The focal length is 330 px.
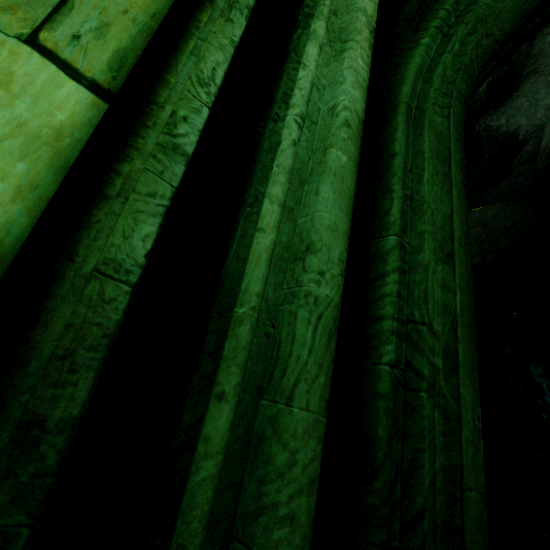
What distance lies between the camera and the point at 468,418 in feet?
3.84

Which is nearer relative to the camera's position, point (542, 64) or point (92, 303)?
point (92, 303)

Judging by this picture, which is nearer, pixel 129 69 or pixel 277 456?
pixel 277 456

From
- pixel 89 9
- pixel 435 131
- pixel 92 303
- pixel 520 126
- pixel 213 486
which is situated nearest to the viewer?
pixel 213 486

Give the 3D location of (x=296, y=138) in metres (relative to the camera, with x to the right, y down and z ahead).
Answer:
(0.07, -0.47, 1.10)

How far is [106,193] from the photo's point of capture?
0.91 meters

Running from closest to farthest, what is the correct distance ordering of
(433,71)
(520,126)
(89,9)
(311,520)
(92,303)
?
(311,520) < (92,303) < (89,9) < (433,71) < (520,126)

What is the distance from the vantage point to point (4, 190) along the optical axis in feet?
2.60

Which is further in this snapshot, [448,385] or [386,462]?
[448,385]

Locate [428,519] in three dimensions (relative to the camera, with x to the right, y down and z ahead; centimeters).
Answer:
(46, 72, 106)

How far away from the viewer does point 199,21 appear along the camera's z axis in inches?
49.1

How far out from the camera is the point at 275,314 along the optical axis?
0.94 meters

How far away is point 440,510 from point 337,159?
1133mm

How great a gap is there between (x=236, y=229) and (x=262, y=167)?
251 millimetres

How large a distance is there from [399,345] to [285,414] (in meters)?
0.67

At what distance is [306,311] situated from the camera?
879 mm

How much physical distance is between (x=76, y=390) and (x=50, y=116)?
2.49ft

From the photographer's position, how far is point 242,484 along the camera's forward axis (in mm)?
787

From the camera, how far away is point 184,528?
2.22 ft

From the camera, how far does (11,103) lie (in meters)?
0.83

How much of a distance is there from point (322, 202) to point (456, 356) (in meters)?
0.75

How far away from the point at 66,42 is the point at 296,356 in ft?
3.81

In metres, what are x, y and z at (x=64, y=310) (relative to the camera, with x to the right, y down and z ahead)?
(-0.53, 0.09, 0.80)
